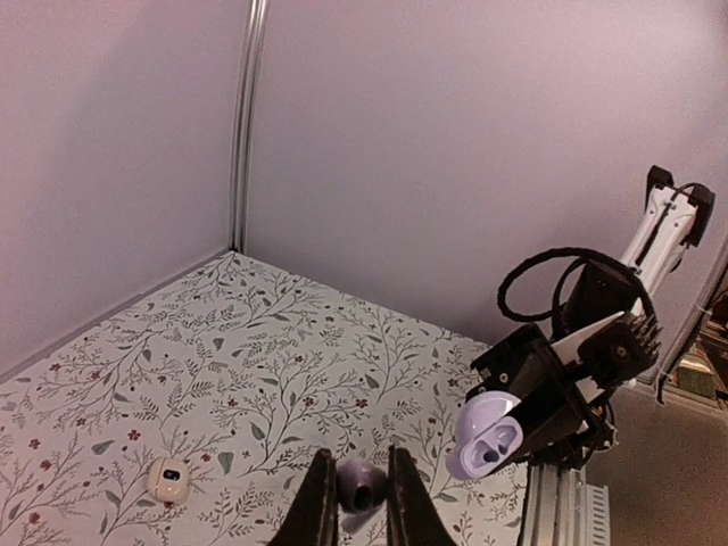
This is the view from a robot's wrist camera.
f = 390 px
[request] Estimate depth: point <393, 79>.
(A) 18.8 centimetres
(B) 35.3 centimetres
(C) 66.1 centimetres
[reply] (C)
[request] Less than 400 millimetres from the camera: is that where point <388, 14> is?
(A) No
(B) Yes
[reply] (A)
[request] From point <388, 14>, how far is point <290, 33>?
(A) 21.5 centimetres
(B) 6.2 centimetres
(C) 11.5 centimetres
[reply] (A)
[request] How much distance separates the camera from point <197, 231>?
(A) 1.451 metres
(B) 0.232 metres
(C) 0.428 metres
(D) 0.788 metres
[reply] (D)
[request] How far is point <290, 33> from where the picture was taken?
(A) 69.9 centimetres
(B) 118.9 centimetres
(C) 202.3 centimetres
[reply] (A)
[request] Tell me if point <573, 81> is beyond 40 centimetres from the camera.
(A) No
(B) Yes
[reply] (B)
